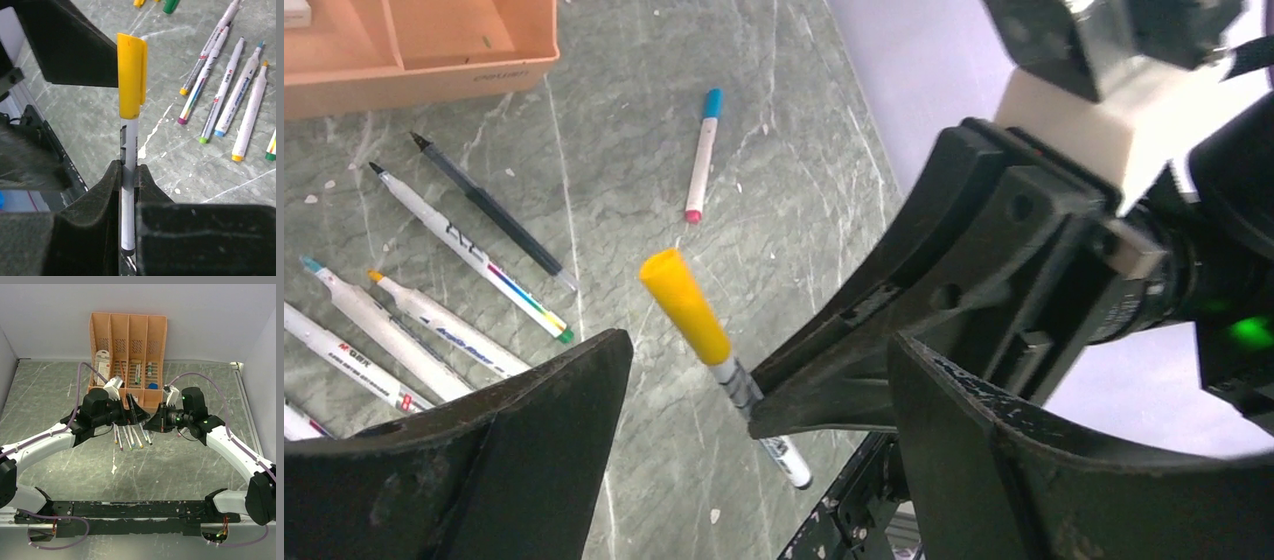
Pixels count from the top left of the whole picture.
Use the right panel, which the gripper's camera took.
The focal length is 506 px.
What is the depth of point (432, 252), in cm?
26.8
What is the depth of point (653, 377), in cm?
35.2
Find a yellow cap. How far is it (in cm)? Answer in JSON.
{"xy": [684, 307], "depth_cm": 13.6}
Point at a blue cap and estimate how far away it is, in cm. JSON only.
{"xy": [713, 103], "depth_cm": 42.2}
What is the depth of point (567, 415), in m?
0.106
